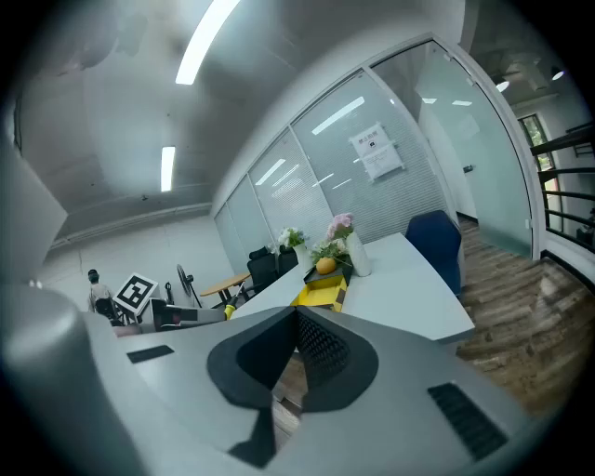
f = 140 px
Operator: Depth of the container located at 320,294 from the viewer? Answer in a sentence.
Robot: The container located at 320,294 appears at a camera distance of 60 centimeters.
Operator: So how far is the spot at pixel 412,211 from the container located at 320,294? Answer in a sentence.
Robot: distance from the spot at pixel 412,211 to the container located at 320,294 is roughly 114 centimeters
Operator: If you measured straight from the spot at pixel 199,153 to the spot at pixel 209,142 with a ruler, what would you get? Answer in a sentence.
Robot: The segment joining the spot at pixel 199,153 and the spot at pixel 209,142 has a length of 40 centimeters.
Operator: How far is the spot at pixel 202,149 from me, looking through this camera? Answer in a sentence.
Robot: The distance between the camera and the spot at pixel 202,149 comes out to 248 centimeters.
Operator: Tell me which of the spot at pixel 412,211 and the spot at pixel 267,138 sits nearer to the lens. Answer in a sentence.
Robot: Between the spot at pixel 412,211 and the spot at pixel 267,138, the one closer to the camera is the spot at pixel 412,211.
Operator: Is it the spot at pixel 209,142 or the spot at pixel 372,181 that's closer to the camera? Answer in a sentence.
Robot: Between the spot at pixel 209,142 and the spot at pixel 372,181, the one that comes first in depth is the spot at pixel 372,181.
